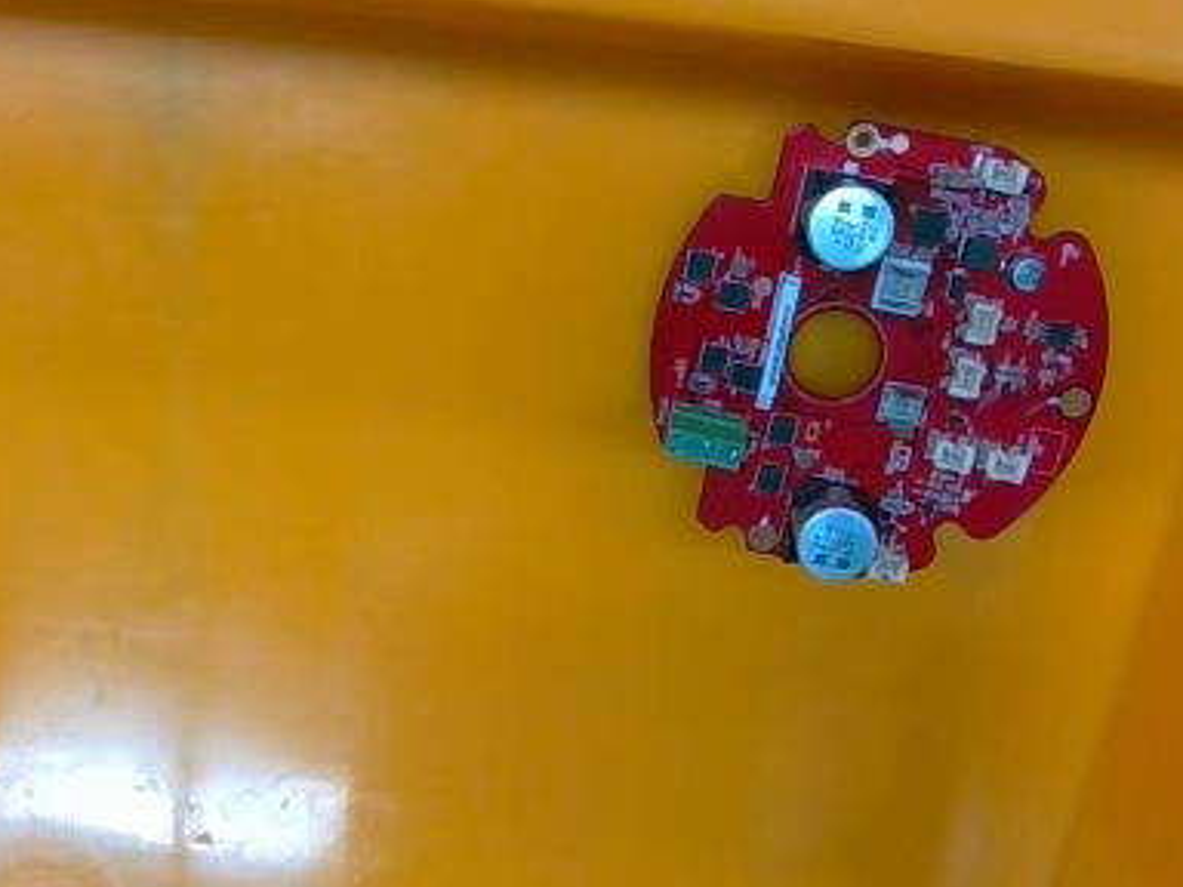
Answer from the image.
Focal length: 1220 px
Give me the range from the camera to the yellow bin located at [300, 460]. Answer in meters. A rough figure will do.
0.26 m
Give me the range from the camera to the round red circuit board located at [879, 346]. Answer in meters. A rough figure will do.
0.25 m
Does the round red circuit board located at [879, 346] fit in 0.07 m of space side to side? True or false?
false
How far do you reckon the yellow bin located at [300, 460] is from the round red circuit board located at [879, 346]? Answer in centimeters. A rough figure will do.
12 cm
